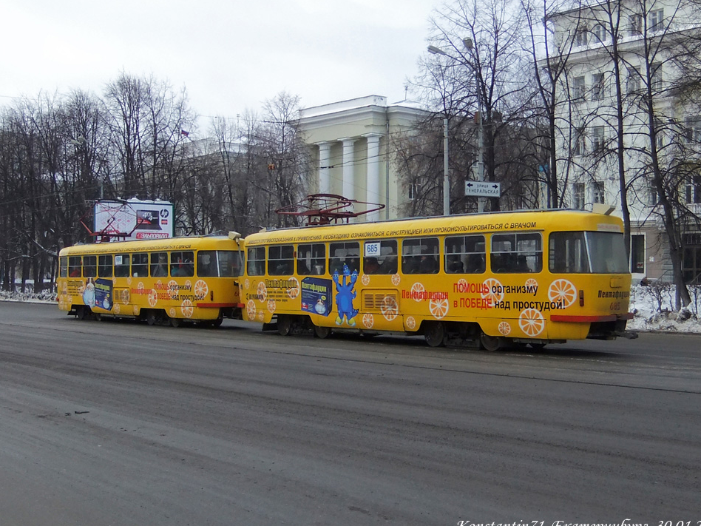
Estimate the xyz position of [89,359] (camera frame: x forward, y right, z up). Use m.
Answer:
(15.26, -4.95, -1.84)

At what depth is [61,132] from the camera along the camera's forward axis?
52981mm

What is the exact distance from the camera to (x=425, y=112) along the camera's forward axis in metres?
30.8

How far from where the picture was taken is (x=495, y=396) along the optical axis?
10273mm

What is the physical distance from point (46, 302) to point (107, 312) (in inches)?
908

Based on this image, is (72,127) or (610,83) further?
(72,127)

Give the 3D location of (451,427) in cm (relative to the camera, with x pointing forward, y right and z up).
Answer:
(828, 104, -171)

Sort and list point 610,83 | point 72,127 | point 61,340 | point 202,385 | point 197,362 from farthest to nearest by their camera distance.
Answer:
point 72,127, point 610,83, point 61,340, point 197,362, point 202,385

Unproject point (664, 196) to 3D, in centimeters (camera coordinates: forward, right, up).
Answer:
(2474, 977, 207)

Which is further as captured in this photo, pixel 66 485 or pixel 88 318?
pixel 88 318

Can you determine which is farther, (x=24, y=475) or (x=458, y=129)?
(x=458, y=129)

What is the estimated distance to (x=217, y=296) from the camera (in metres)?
24.8

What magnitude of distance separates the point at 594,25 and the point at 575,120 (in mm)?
7330

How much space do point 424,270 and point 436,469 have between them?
11.4 meters

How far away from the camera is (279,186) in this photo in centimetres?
5124

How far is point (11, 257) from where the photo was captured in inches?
2355

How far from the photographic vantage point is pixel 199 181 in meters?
54.1

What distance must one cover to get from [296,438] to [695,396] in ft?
17.1

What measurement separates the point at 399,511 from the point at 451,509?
36cm

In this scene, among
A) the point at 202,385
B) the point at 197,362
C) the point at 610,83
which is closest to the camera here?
the point at 202,385

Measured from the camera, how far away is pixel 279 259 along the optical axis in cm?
2165

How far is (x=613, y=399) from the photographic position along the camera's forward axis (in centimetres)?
983

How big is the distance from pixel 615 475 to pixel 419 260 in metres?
11.9
